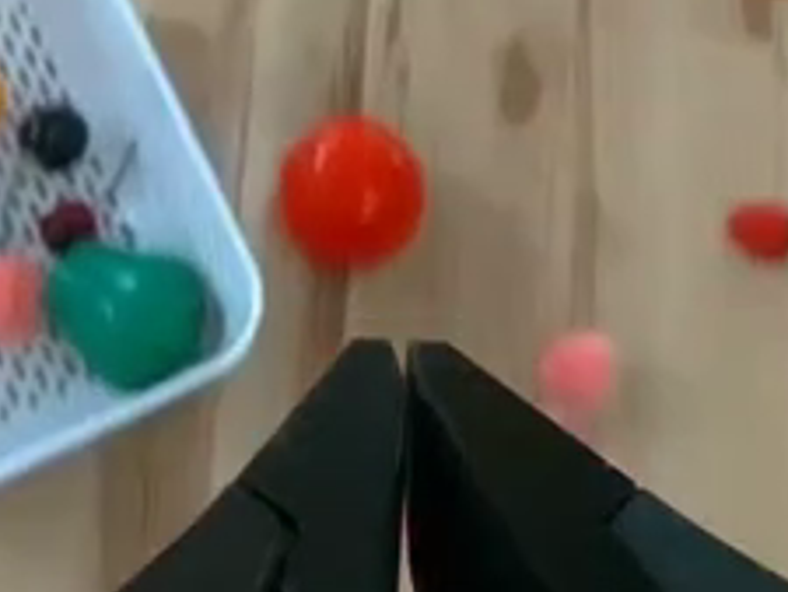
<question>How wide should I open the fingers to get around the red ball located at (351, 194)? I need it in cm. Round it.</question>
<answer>5 centimeters</answer>
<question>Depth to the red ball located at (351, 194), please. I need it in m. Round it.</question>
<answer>0.41 meters</answer>
